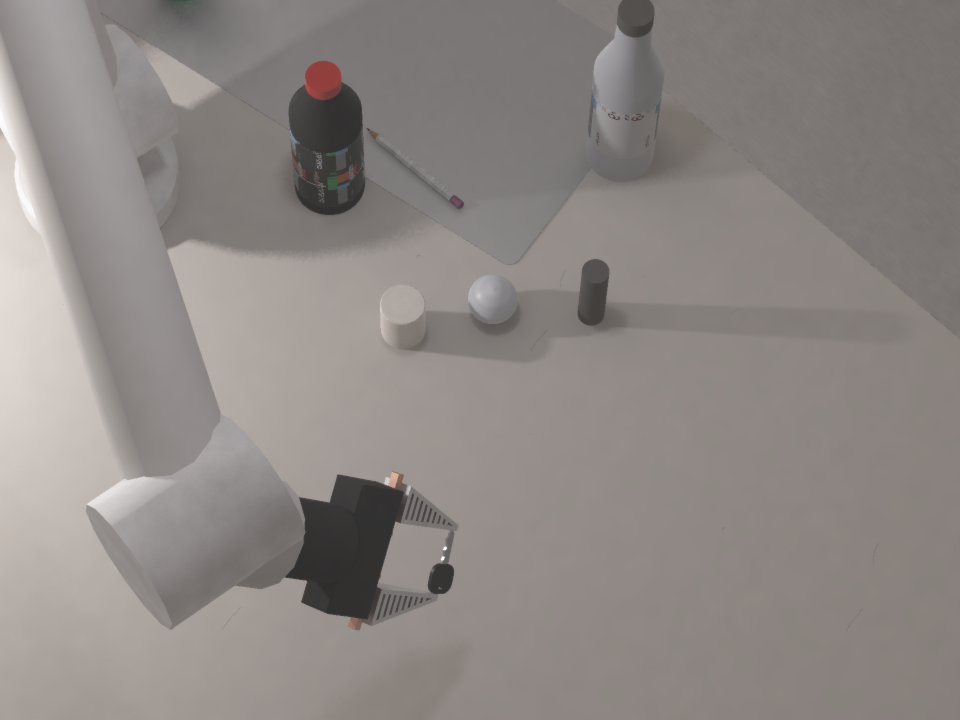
How far away does the ball at column 492, row 299 sit from the point where this was shot? No need to be exact. Answer in a sentence.
It's 2.5 meters away.

How far is pixel column 864, row 211 to the bottle at column 327, row 141? No need to be exact. Answer in a sentence.
The distance is about 1.1 meters.

Estimate how far from the lens the cylinder at column 593, row 292 is. No need to be exact. Answer in a sentence.
Its depth is about 2.5 meters.

Find the depth of the bottle at column 327, row 141. No need to be exact. Tell me briefly.
Maybe 2.4 meters.

depth of pixel column 0, row 132
No need to be exact. Answer in a sentence.
The depth is 2.6 meters.

